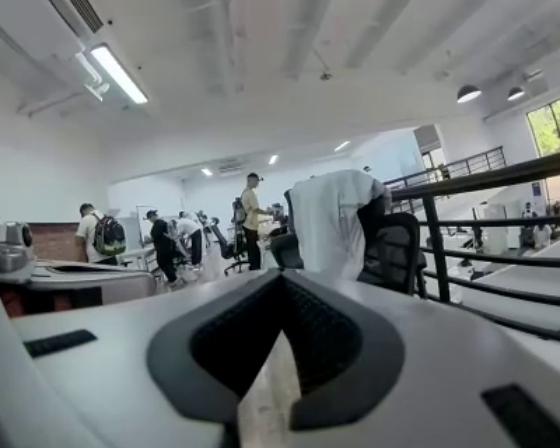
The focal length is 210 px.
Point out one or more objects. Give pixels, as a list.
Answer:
- black railing (556,161)

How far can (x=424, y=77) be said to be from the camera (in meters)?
3.947

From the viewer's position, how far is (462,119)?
4.360 meters

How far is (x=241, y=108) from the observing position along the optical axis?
375.1 centimetres

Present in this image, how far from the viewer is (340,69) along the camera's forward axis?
375.6 centimetres

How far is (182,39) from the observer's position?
2.064 metres

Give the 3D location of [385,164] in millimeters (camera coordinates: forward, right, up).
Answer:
(5936, 3274, 1726)

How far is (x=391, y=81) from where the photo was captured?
154.57 inches

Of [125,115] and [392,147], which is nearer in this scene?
[125,115]

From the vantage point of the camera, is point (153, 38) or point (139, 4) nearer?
point (139, 4)

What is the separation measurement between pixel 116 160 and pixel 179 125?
60.81 inches

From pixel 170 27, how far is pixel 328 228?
10.242 feet

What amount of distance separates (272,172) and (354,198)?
226.77 inches

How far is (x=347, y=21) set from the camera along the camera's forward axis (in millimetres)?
2336

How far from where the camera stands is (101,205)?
3.522 metres

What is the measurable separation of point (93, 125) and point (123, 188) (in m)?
1.560

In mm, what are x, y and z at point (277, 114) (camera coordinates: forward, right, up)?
(3852, -49, 2180)

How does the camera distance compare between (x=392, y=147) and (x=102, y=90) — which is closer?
(x=102, y=90)
